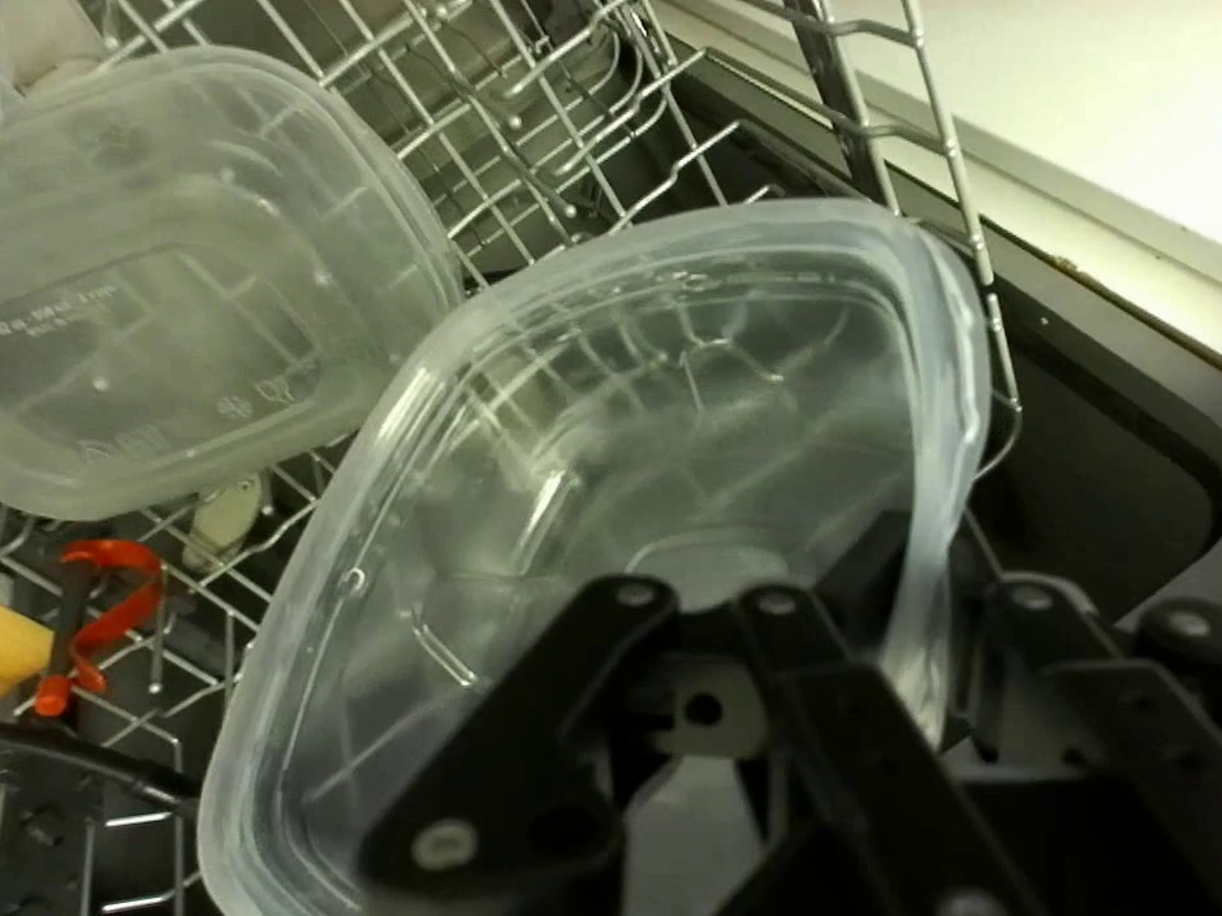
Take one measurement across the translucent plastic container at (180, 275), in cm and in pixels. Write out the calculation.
Real size ~ 15.2 cm
Edge pixels: (73, 85), (230, 479)
Apparent size = sqrt((230 - 73)**2 + (479 - 85)**2) = 424 px
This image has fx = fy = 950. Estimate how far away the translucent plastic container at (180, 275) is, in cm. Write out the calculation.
Distance from the camera = focal length * real size / apparent size = 950 * 15.2 / 424 = 34.1 cm
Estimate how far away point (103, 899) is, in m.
0.481
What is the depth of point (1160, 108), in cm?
43.7
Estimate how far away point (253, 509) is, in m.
0.503
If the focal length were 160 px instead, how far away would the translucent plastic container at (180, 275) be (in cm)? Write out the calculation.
Distance from the camera = focal length * real size / apparent size = 160 * 15.2 / 424 = 5.7 cm
